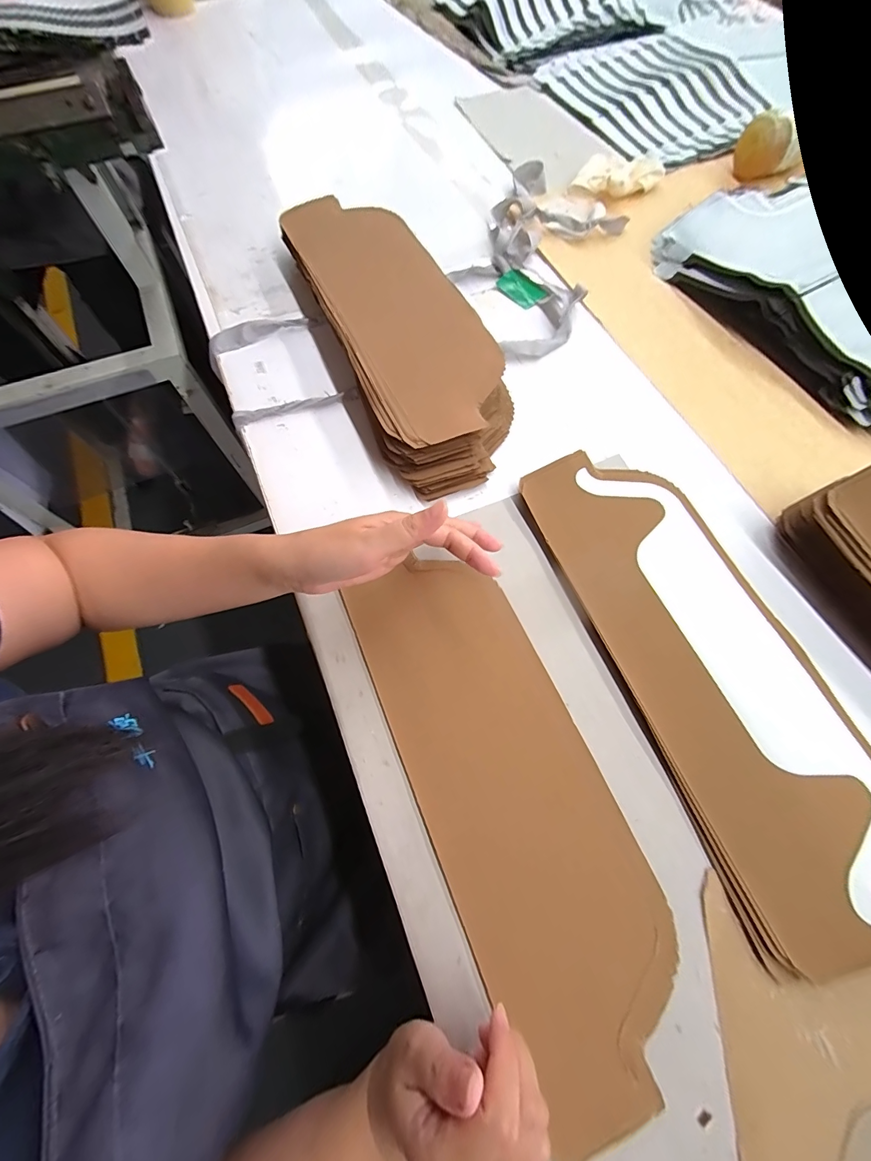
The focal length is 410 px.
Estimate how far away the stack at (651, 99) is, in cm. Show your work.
Edges: (540, 91), (760, 92)
Real size: about 37.3 cm
Size in the image = sqrt((760 - 540)^2 + (92 - 91)^2) = 220 px
Distance from the camera = focal length * real size / size in the image = 410 * 37.3 / 220 = 69.5 cm
